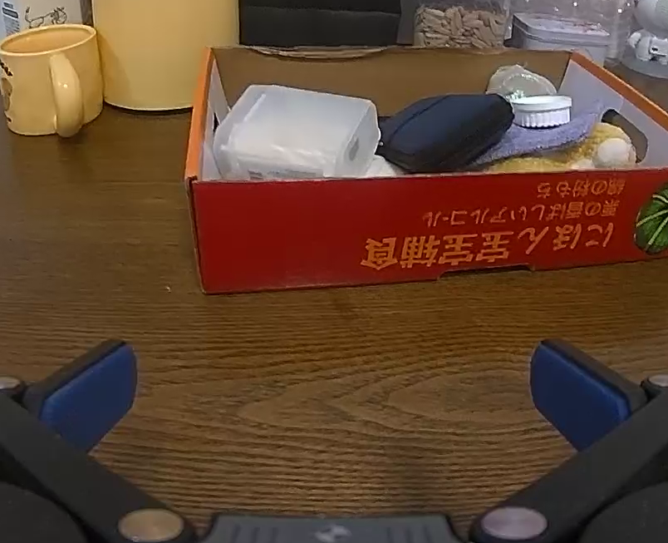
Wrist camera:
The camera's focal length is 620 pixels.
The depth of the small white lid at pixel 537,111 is 37 cm.
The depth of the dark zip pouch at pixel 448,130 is 35 cm.
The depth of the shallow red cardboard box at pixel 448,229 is 33 cm.
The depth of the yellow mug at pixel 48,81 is 46 cm.
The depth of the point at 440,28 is 62 cm.
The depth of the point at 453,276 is 35 cm.
